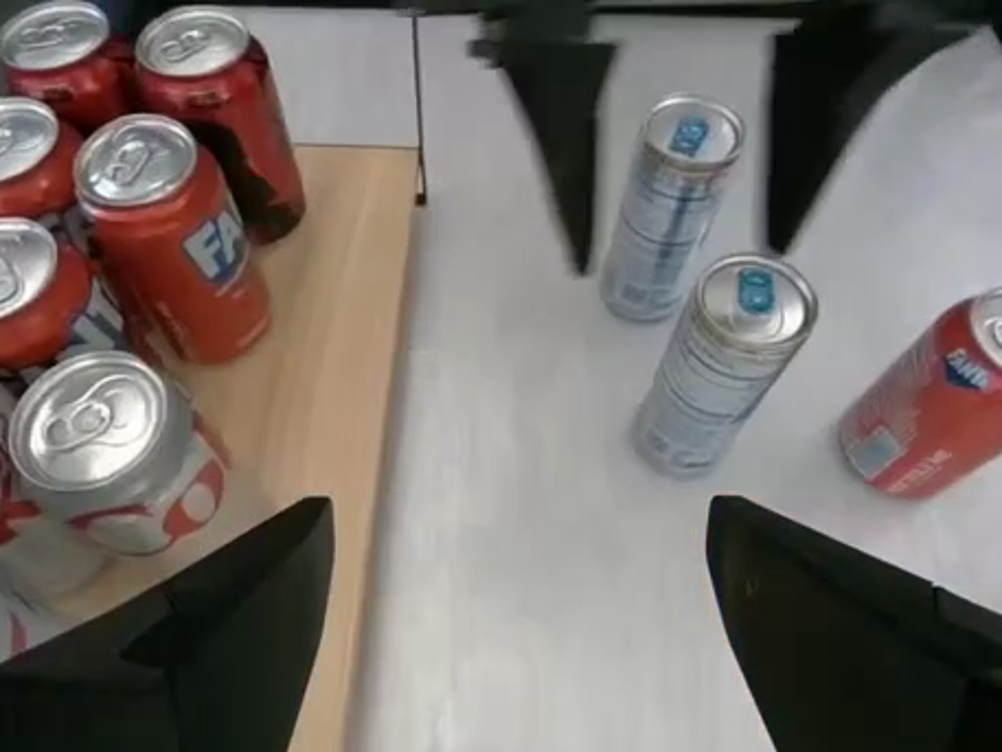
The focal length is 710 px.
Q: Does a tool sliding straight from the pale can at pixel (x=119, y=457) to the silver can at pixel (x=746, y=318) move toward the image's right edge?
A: Yes
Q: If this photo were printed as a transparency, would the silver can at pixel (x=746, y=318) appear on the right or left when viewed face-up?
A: Right
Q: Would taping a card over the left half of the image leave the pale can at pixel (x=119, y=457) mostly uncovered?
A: No
